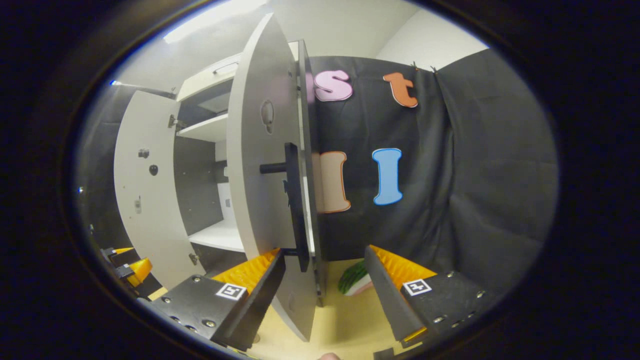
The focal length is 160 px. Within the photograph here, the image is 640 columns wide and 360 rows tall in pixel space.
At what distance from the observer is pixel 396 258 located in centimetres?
10.7

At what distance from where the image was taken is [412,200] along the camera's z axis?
2.153 ft

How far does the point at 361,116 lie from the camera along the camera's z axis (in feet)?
2.079

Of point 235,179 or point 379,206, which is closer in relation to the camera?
point 235,179

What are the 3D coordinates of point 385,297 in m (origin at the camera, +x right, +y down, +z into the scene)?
(0.043, 0.085, 0.072)

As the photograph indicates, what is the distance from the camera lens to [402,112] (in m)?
0.613

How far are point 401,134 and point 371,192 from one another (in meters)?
0.336

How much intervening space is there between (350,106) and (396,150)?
0.307 m

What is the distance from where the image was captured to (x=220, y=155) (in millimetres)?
641

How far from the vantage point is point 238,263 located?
1.798 ft

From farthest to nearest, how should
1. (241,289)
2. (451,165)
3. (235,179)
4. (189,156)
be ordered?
(451,165)
(189,156)
(235,179)
(241,289)

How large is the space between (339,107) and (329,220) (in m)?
0.581

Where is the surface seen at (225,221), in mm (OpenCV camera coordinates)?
(-438, 200, 626)

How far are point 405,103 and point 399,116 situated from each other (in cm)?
9.7

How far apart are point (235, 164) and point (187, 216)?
57.4 centimetres

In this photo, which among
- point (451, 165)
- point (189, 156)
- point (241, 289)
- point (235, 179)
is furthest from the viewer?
point (451, 165)

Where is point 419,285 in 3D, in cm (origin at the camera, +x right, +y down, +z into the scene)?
(5.8, 6.7, 6.0)

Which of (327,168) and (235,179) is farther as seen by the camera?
(327,168)

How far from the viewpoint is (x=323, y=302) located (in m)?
0.455

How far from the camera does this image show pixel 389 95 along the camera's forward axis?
0.605m

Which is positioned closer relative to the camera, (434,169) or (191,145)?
(191,145)

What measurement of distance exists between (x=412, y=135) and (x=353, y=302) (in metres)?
0.842

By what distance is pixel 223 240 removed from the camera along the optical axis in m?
0.427
